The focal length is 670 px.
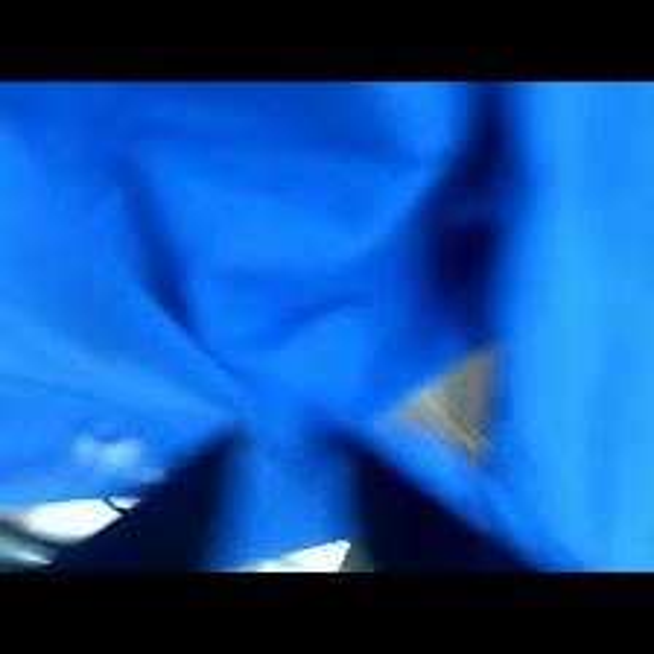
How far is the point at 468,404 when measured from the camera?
23.8 cm

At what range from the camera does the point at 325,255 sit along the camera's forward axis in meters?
0.220

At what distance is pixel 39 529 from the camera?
258mm

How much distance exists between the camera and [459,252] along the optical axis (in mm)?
219

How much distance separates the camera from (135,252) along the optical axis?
0.725 ft

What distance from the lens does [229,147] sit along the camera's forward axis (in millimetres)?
209

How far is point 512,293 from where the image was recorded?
0.736ft

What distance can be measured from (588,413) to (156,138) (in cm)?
17.5

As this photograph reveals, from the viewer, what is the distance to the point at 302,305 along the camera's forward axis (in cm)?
22.6

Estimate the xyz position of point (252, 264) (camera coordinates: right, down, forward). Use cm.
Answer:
(-1.0, -3.2, 22.2)

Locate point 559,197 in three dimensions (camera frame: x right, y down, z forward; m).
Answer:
(0.087, -0.052, 0.213)

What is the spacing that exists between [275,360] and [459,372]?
0.211 feet

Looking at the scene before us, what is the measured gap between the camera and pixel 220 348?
0.229m

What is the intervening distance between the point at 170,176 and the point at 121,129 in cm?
2.0

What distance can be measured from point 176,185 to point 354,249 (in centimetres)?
6.1

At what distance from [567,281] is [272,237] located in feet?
0.324

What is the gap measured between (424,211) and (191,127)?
7.8cm

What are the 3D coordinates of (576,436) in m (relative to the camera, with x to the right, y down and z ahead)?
(0.106, 0.027, 0.243)
